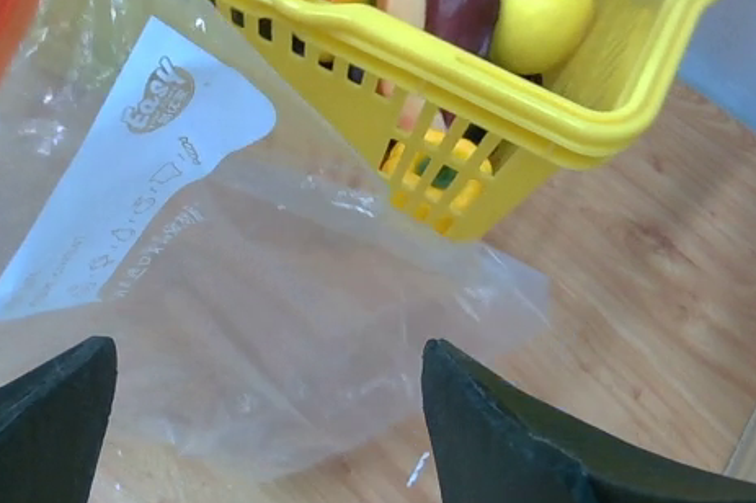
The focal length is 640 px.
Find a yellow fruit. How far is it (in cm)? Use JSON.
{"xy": [544, 23], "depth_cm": 42.5}
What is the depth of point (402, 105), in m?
0.296
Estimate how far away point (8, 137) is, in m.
0.193
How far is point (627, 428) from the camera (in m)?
0.432
